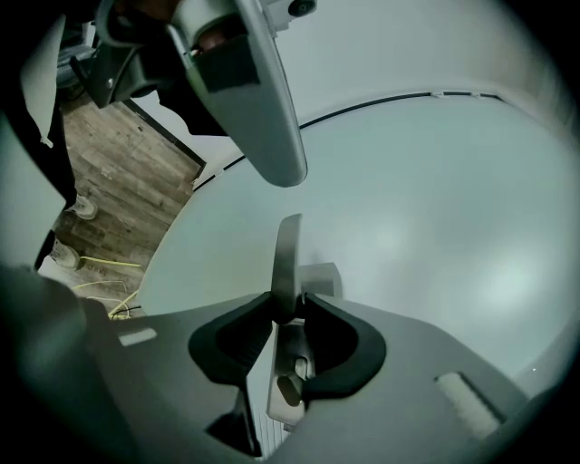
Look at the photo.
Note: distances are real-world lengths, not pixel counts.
Judging from the image, how far is the point at (179,214) from the point at (346,111)?
My estimate is 48.6 inches.
Judging from the image, how far is the point at (335,127) from the point at (316,151)?
My estimate is 6.9 inches.
Judging from the image, how far is the point at (378,137) from the point at (215,175)?
My estimate is 38.7 inches.
Along the viewing direction, how far away is the point at (346,111)?
About 20.2 inches from the camera.
If I'm looking through this camera, how far away is the point at (378,137)?
15.0 inches from the camera.
the point at (195,161) or the point at (215,175) nearer to camera
It looks like the point at (215,175) is nearer.
